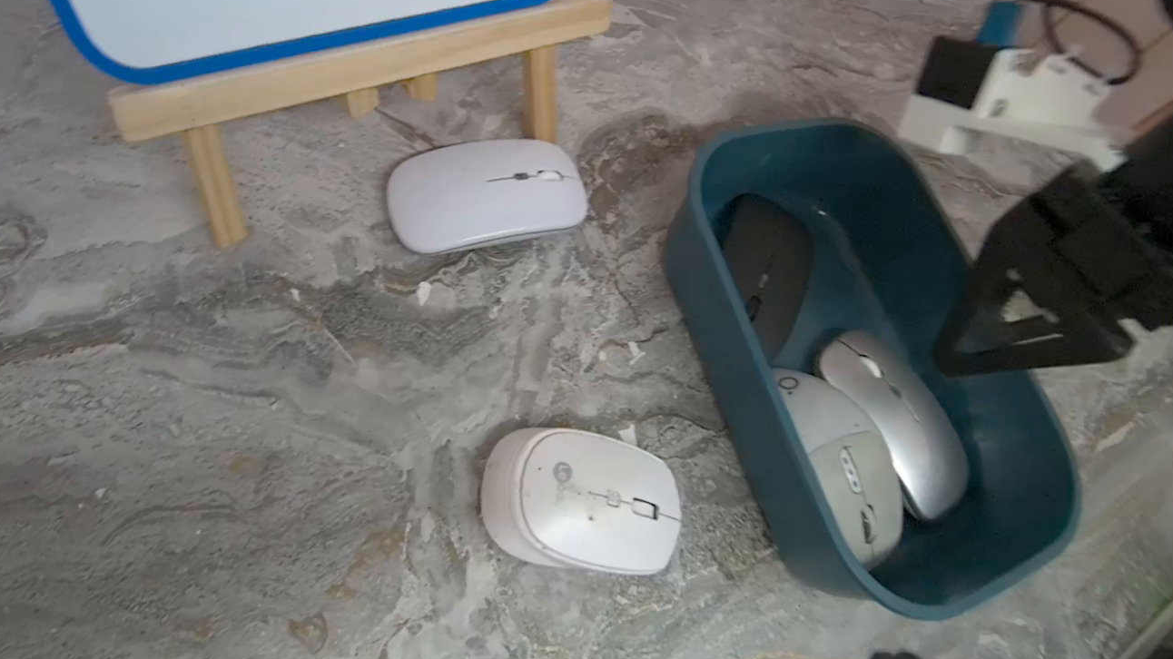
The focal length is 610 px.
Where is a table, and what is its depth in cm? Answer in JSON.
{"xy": [97, 437], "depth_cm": 25.6}
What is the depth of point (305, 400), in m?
0.284
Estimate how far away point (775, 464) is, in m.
0.291
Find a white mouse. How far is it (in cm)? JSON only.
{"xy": [585, 502], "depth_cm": 27.3}
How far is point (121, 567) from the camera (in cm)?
24.3
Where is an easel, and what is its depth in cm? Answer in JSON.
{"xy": [359, 68], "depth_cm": 25.6}
